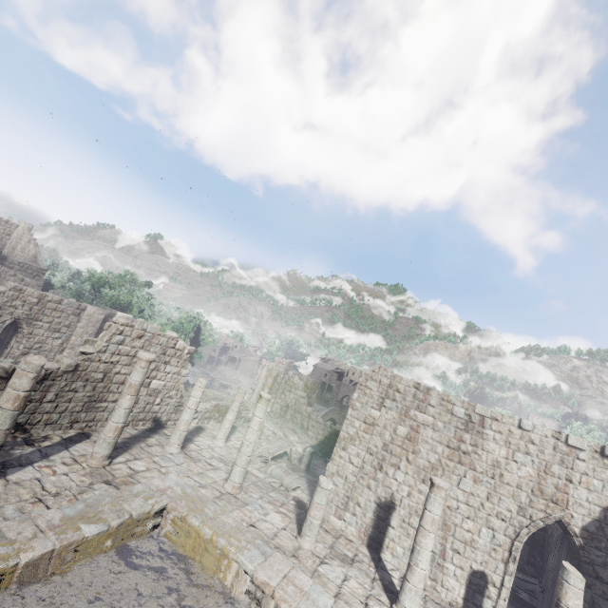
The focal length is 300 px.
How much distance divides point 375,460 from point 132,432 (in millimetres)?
11001

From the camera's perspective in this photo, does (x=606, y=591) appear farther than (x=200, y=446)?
No

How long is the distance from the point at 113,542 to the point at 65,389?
619 centimetres

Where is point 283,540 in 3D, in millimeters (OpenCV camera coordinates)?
(-695, 8033, 10344)

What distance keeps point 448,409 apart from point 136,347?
1385 centimetres

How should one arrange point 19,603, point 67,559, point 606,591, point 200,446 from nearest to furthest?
point 19,603, point 67,559, point 606,591, point 200,446

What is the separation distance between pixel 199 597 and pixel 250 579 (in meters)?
1.31

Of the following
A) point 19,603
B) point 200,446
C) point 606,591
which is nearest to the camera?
point 19,603

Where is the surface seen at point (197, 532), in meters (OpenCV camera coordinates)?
(-3.11, 6.64, 8.84)

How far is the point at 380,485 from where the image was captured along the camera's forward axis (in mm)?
12672

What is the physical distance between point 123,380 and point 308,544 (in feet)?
32.9

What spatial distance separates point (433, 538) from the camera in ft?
30.2

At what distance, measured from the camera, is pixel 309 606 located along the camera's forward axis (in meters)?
7.50

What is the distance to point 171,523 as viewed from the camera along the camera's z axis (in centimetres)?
927

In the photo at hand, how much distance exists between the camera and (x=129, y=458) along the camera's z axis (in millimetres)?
11656

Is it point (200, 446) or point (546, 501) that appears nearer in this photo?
point (546, 501)

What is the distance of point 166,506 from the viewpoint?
31.1ft

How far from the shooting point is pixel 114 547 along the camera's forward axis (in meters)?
7.80

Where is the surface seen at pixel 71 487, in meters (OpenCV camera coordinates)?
(-6.88, 5.45, 9.01)

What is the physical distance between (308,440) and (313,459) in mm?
2184

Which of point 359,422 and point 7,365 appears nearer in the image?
point 7,365

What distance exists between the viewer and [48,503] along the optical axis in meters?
8.11

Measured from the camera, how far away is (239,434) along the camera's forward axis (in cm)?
2009
